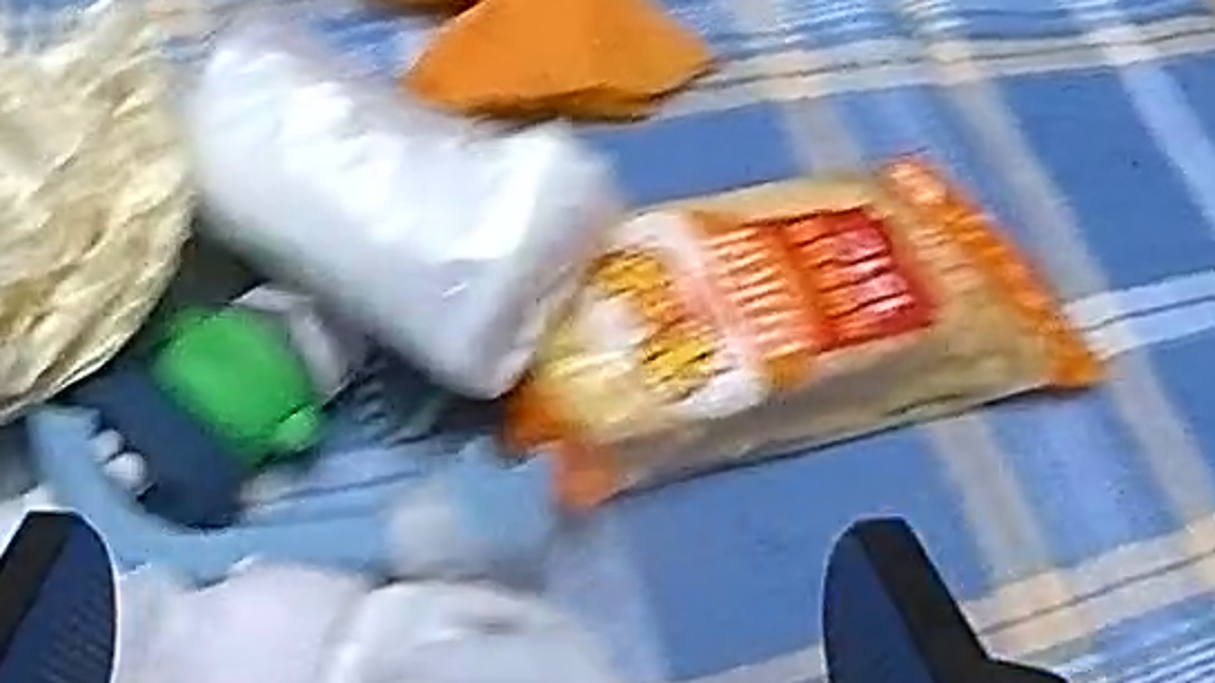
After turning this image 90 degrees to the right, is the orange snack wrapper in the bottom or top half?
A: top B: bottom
B

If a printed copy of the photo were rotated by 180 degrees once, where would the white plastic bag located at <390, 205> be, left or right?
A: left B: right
B

